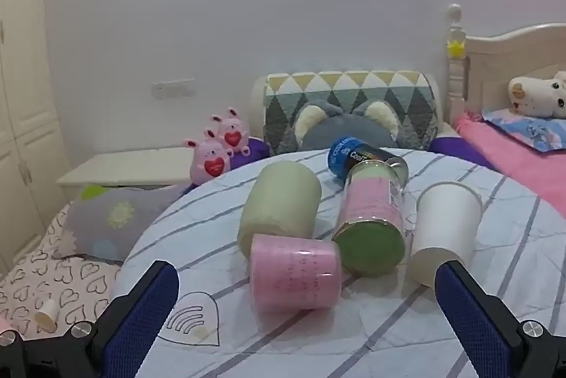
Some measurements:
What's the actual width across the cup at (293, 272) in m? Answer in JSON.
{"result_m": 0.066}
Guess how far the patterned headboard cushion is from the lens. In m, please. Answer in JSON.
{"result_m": 1.110}
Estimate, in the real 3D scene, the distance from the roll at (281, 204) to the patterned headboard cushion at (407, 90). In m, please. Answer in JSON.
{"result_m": 0.982}
